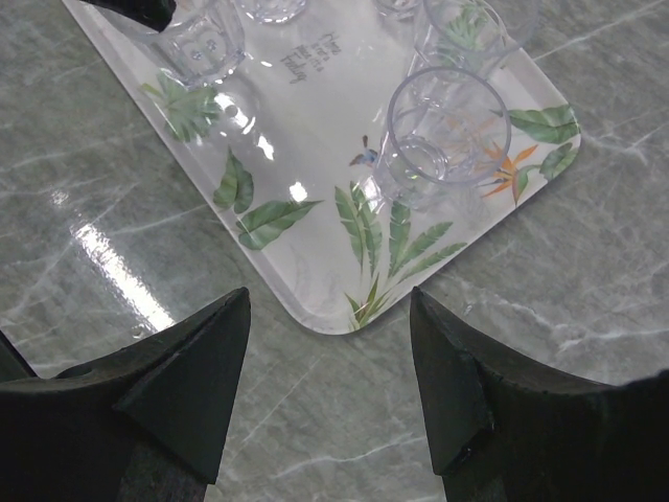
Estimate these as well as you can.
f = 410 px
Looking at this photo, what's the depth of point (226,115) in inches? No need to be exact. 14 inches.
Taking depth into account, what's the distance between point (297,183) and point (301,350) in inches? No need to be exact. 5 inches.
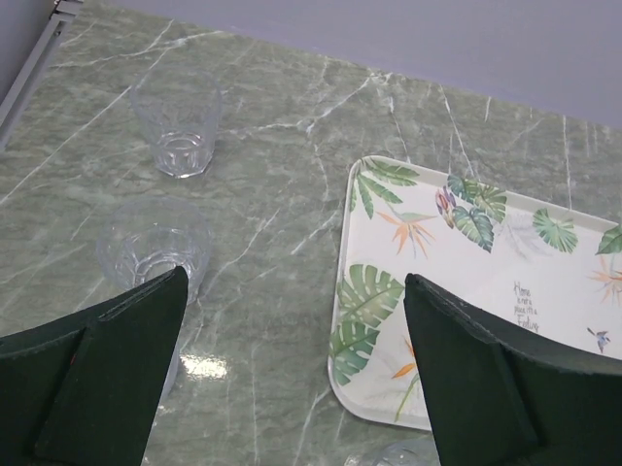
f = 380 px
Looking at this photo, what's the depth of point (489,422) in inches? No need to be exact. 3 inches.
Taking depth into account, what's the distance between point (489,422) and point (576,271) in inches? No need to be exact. 20 inches.
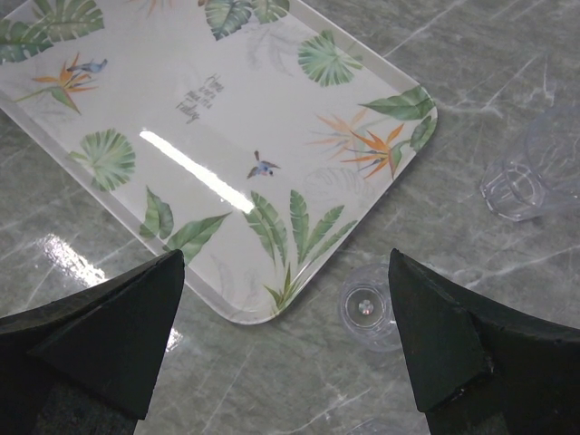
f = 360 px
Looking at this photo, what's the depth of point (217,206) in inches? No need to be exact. 14 inches.
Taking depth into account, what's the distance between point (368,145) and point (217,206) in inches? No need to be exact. 7 inches.
